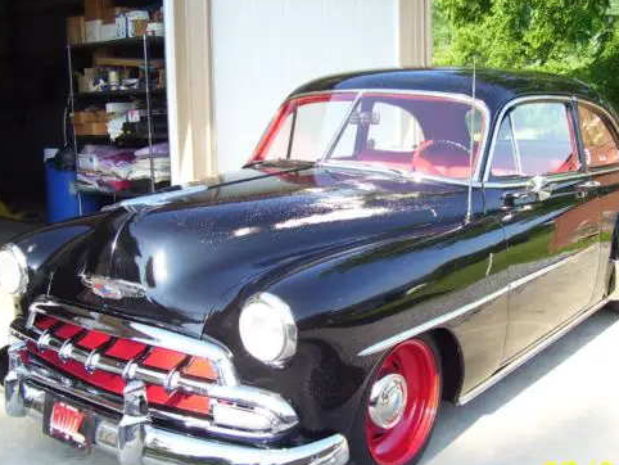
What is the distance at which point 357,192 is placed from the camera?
365cm

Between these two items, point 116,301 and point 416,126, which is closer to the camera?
point 116,301

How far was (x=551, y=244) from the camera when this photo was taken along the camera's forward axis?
4008mm

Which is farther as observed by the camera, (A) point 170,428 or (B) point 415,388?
(B) point 415,388

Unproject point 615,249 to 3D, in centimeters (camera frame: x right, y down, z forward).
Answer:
(188, 11, 481)

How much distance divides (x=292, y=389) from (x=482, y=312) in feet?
3.75

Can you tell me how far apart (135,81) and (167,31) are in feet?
4.40

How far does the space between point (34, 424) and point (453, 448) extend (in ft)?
6.35

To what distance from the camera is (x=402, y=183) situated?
3824mm

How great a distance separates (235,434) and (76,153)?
6330 millimetres

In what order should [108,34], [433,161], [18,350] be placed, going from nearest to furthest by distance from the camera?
1. [18,350]
2. [433,161]
3. [108,34]

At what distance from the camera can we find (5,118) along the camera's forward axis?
1507 cm

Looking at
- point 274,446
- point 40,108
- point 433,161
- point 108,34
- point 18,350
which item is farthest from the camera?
point 40,108

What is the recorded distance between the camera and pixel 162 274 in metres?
2.93

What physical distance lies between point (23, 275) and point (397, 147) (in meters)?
1.96

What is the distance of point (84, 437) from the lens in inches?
112

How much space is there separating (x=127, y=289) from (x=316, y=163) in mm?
1558

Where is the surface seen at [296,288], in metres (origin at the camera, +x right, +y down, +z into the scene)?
(-0.05, 0.19, 2.69)

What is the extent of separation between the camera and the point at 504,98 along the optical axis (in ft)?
13.2

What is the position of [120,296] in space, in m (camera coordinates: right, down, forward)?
(-0.70, 0.24, 2.98)

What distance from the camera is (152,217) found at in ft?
10.6

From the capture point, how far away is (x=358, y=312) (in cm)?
278
